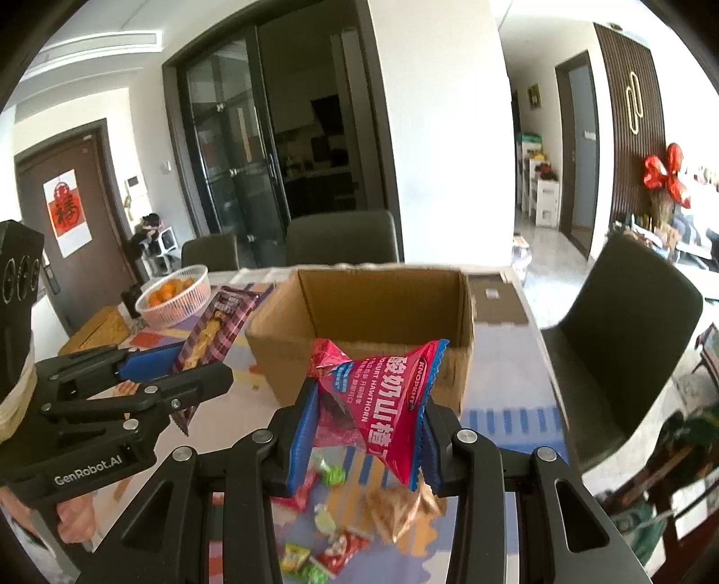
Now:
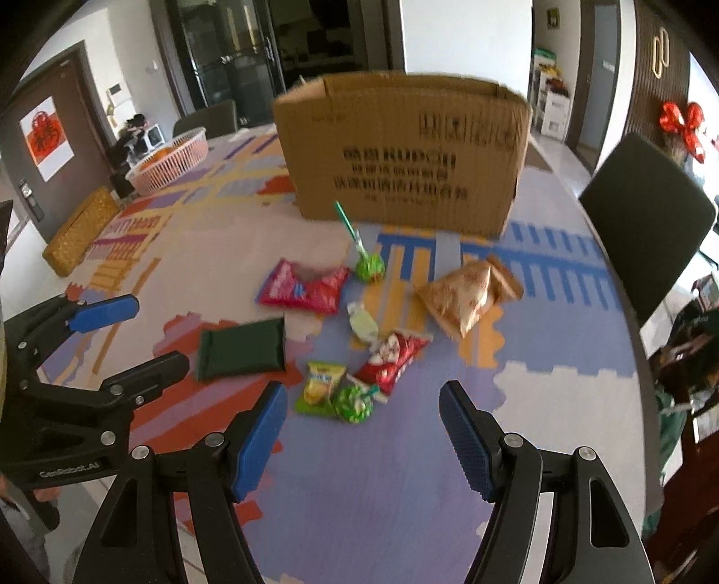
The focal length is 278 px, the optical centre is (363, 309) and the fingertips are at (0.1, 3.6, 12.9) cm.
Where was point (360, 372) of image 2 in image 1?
[319, 556]
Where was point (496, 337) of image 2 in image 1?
[430, 532]
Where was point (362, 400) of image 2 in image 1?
[318, 576]
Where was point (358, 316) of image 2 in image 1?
[321, 516]
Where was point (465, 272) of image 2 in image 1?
[403, 491]
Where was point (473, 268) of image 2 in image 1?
[409, 491]
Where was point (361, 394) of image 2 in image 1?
[317, 572]
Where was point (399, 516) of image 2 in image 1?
out of view
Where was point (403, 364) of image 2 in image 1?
[349, 555]
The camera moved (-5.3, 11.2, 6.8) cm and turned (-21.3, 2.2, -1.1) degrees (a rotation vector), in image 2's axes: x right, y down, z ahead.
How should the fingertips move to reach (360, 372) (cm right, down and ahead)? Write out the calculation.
Match in image 1: (319, 556)
Lens distortion: too large to triangulate
Depth ≈ 19.0 cm
Right of the camera = (x - centre x) × depth / focal length = (360 - 363) × 19.0 / 278 = -0.2 cm
Down from the camera = (y - centre y) × depth / focal length = (372 - 309) × 19.0 / 278 = 4.3 cm
From the fingertips = (right, down, depth) - fingertips = (-0.2, 4.3, 19.0) - (0.1, 3.6, 12.9) = (-0.3, 0.7, 6.1) cm
Between the fingers? no
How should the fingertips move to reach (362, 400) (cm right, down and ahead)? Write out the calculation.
Match in image 1: (318, 576)
Lens distortion: too large to triangulate
Depth ≈ 17.2 cm
Right of the camera ≈ -0.1 cm
Down from the camera ≈ 5.9 cm
From the fingertips = (right, down, depth) - fingertips = (-0.1, 5.9, 17.2) - (0.1, 3.6, 12.9) = (-0.2, 2.3, 4.3) cm
Between the fingers? no
